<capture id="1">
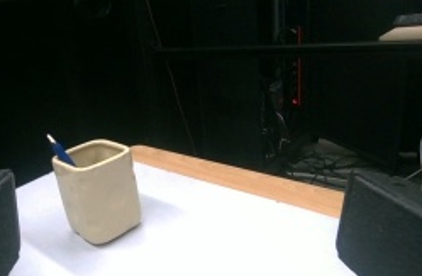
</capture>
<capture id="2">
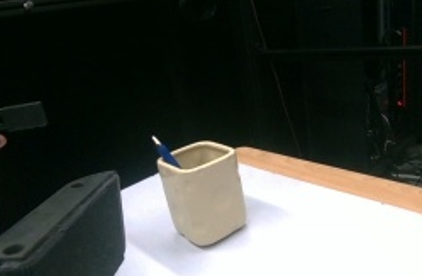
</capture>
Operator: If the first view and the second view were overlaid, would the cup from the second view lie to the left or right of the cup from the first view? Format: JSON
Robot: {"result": "right"}
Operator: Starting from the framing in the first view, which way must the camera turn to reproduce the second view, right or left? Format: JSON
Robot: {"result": "left"}
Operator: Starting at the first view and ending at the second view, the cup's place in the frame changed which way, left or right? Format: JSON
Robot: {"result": "right"}
